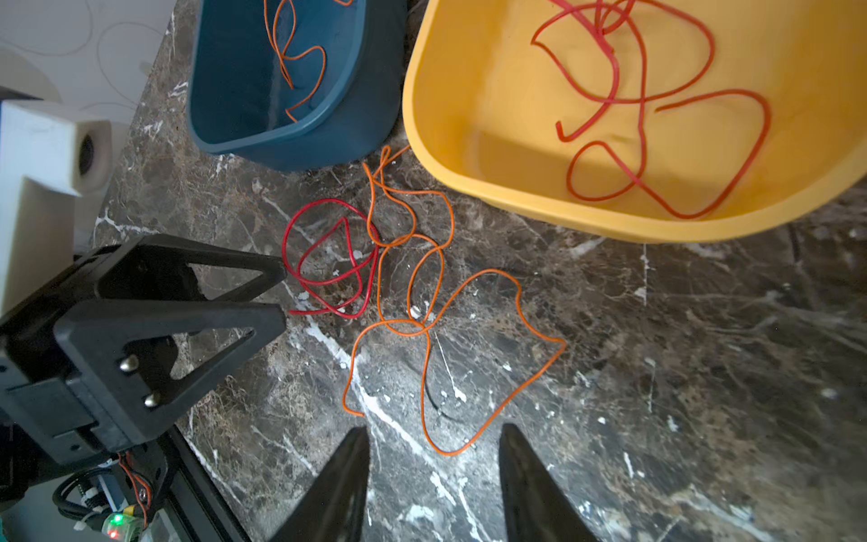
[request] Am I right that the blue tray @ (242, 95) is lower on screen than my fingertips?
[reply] No.
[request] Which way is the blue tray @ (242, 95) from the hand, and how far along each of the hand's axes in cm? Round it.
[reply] Left by 16 centimetres, up by 9 centimetres, forward by 23 centimetres.
